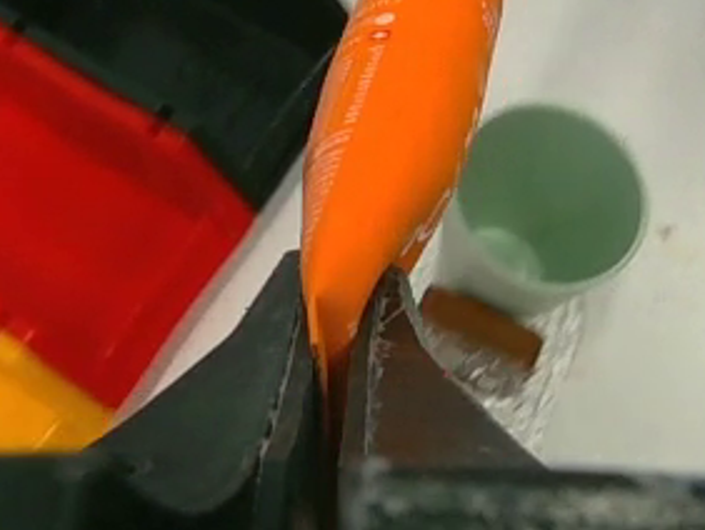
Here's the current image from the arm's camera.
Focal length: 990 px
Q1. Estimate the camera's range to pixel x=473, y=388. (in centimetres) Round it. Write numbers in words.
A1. forty-seven centimetres

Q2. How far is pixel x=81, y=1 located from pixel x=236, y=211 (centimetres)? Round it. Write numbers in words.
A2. eighteen centimetres

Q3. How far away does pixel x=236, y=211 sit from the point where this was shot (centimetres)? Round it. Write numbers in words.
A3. fifty-one centimetres

